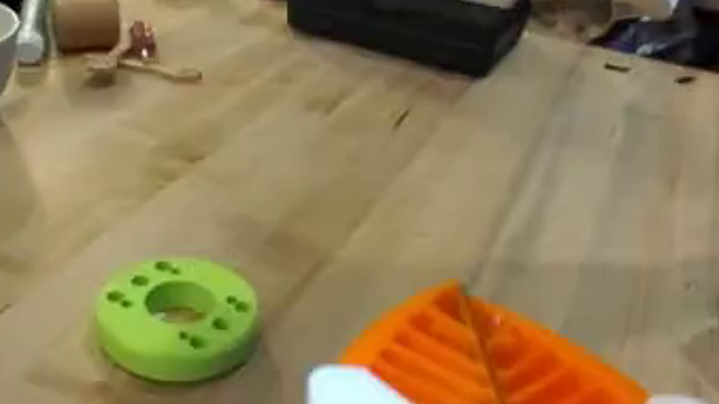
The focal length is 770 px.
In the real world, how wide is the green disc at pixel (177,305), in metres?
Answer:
0.083 metres wide.
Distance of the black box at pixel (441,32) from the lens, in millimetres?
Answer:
It's about 775 millimetres away.
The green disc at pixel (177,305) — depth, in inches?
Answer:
Around 17.3 inches.
